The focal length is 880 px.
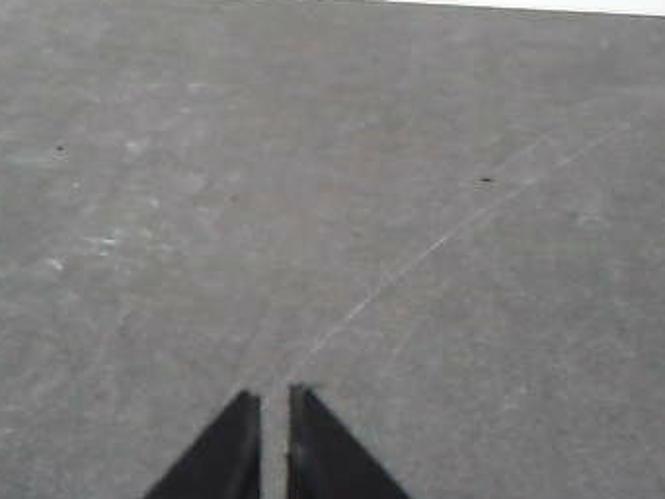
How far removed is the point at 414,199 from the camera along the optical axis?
43.9 cm

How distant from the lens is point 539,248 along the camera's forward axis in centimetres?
41.0

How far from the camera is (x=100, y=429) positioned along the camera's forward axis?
0.295 metres

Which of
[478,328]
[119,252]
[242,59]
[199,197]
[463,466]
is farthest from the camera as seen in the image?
[242,59]

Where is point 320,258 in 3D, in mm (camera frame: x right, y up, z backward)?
(-5, -4, -391)

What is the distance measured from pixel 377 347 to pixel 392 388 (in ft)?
0.075

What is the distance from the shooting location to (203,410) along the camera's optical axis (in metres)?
0.307

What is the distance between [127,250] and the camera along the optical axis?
38.5 cm

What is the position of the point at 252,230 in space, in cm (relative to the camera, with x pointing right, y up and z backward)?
(-3.7, 0.9, -40.6)

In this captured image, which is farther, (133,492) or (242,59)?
(242,59)

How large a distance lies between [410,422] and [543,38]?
42.3 cm

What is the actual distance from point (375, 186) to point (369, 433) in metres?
0.173

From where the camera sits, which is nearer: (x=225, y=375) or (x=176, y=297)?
(x=225, y=375)

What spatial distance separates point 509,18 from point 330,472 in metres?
0.639

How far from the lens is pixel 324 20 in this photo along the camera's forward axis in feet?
2.162

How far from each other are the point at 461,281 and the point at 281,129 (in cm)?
16.3

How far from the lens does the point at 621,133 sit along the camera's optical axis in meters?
0.520

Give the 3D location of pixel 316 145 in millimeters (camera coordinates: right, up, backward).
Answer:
(-9, 57, -483)

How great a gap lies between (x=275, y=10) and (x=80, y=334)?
40.3 cm

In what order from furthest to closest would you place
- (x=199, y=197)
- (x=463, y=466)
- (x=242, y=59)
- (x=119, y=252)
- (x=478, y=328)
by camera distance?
(x=242, y=59) → (x=199, y=197) → (x=119, y=252) → (x=478, y=328) → (x=463, y=466)

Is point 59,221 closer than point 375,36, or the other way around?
point 59,221

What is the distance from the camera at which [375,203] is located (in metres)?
0.435

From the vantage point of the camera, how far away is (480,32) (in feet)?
2.157
